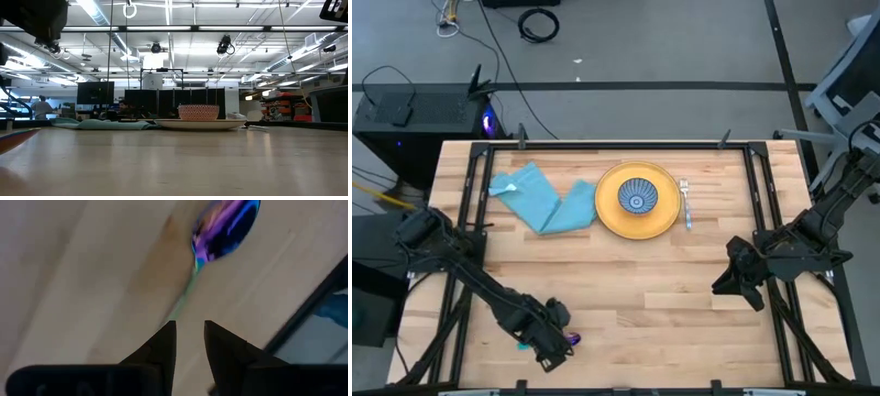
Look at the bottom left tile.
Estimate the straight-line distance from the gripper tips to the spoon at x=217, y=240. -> About 0.063 metres straight-line.
